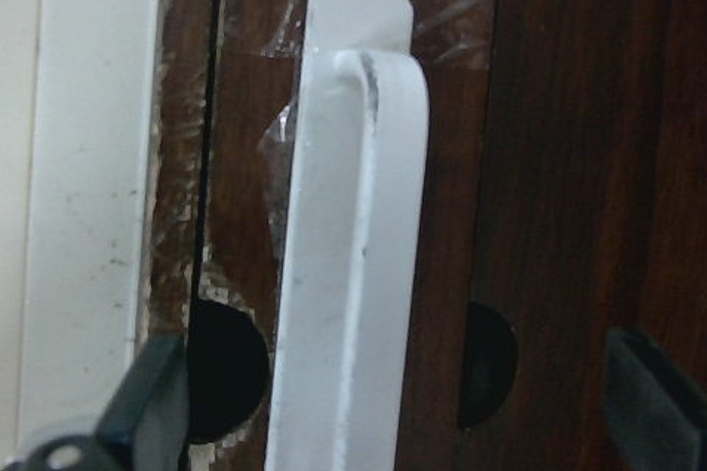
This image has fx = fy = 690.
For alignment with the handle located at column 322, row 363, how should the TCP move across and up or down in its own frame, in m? Left: 0.018 m / down: 0.021 m
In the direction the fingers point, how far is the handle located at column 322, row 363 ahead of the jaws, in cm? Approximately 2.4 cm
